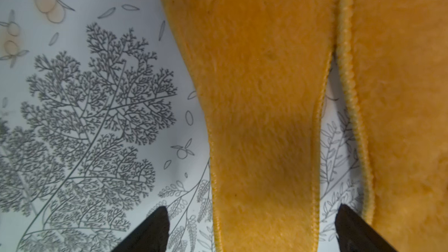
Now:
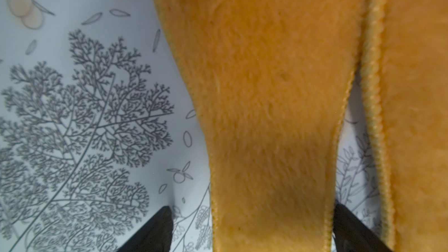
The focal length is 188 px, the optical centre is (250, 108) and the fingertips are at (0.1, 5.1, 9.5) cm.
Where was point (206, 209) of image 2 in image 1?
[206, 183]
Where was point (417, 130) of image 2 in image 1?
[387, 101]
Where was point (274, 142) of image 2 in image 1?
[264, 114]
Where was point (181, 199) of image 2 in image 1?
[184, 174]
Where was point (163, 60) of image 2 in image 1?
[168, 48]
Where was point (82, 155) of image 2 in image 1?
[96, 135]
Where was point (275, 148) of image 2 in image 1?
[265, 120]
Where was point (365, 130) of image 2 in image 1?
[344, 105]
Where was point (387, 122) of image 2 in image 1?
[361, 95]
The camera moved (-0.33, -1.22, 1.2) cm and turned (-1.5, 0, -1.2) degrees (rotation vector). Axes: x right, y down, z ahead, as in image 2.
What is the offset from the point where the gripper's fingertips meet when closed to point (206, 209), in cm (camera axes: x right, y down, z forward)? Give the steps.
Same point in image 1: (206, 183)
Lens distortion: small
With the camera's turn undone = (206, 183) rotated by (1.5, 0, 1.2) degrees = (205, 176)
Shift in y = 176 - 209 = -33 px
Pixels from centre = 176 - 108 = 68 px
Depth = (focal length * move down - pixels from centre * move ahead) / shift = (188 * (-1.22) - 68 * 1.2) / (-33) = (-229.36 - 81.6) / (-33) = -310.96 / (-33) = 9.4 cm
Right of the camera ~ -2.2 cm
Down from the camera ~ 4.7 cm
From the fingertips = (right, down, depth) - fingertips = (-2.2, 4.7, 9.4) - (0.1, 5.1, 9.5) = (-2.3, -0.4, -0.1) cm
Would the fingertips close on that exact spot? maybe
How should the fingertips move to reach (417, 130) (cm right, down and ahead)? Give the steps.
Same point in image 1: (387, 101)
Lens distortion: small
With the camera's turn undone = (387, 101) rotated by (1.5, 0, 1.2) degrees = (387, 99)
Shift in y = 99 - 130 = -31 px
Pixels from centre = 99 - 108 = -9 px
Depth = (focal length * move down - pixels from centre * move ahead) / shift = (188 * (-1.22) - (-9) * 1.2) / (-31) = (-229.36 - (-10.8)) / (-31) = -218.56 / (-31) = 7.1 cm
Right of the camera = (x - centre x) * depth / focal length = (417 - 250) * 7.1 / 188 = 6.3 cm
Down from the camera = (y - centre y) * depth / focal length = (130 - 108) * 7.1 / 188 = 0.8 cm
From the fingertips = (right, down, depth) - fingertips = (6.3, 0.8, 7.1) - (0.1, 5.1, 9.5) = (6.2, -4.3, -2.4) cm
Would the fingertips close on that exact spot? no
